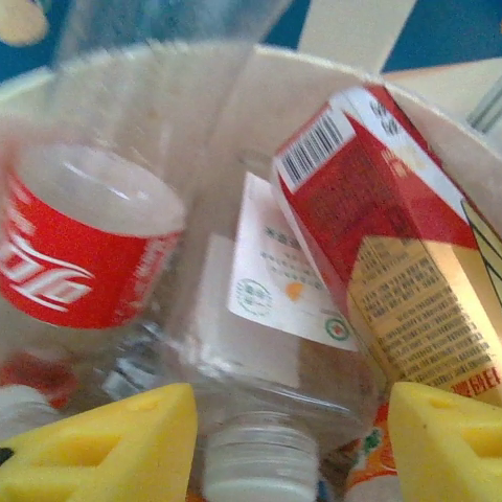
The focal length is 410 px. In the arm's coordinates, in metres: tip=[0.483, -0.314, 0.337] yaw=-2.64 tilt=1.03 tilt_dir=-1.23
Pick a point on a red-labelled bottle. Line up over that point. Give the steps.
Red-labelled bottle: pixel (77, 263)
Where the gripper would land: (252, 437)
Error right in the image ≈ -0.065 m
Error up in the image ≈ 0.050 m
Image right, in the arm's axes = (cos(yaw), sin(yaw)) = (cos(-2.64), sin(-2.64)) = (-0.877, -0.481)
Image up, in the arm's axes = (-sin(yaw), cos(yaw)) = (0.481, -0.877)
Move = error right * image right + error up * image up = -0.065 * (-0.877, -0.481) + 0.050 * (0.481, -0.877) = (0.081, -0.013) m
Target = tip + move = (0.483, -0.314) + (0.081, -0.013) = (0.564, -0.327) m
Distance to move = sqrt(0.081^2 + (-0.013)^2) = 0.082 m
Already lined up (within 0.02 m)? 0.082 >= 0.02, so no
